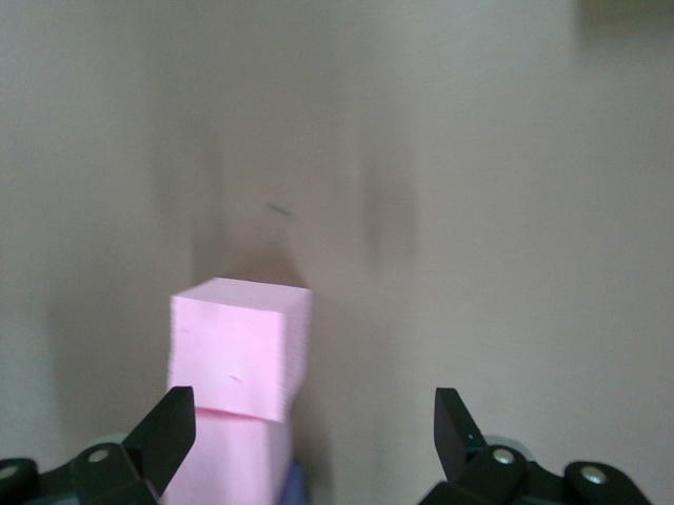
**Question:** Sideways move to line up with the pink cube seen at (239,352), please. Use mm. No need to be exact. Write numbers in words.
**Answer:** Forty-two millimetres left

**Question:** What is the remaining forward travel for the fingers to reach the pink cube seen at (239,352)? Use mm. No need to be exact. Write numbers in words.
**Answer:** Forty-seven millimetres

